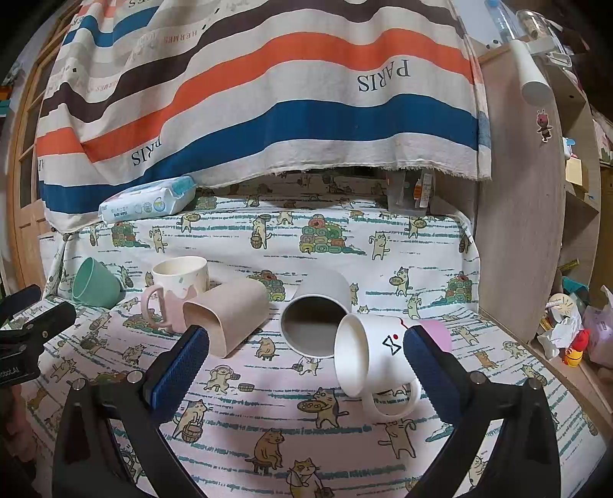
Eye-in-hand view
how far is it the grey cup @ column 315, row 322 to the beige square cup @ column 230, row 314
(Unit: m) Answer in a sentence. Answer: As the crow flies, the grey cup @ column 315, row 322 to the beige square cup @ column 230, row 314 is 0.110 m.
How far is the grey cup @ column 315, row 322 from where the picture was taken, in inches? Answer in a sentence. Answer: The z-distance from the camera to the grey cup @ column 315, row 322 is 11.7 in.
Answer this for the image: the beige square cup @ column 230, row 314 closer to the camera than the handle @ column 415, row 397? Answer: no
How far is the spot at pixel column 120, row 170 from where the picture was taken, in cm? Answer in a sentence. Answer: The spot at pixel column 120, row 170 is at a depth of 39.2 cm.
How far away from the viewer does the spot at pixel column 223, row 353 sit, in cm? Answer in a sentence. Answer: The spot at pixel column 223, row 353 is at a depth of 25.0 cm.
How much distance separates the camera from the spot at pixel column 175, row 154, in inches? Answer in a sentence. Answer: Measured from the camera, the spot at pixel column 175, row 154 is 15.5 in away.
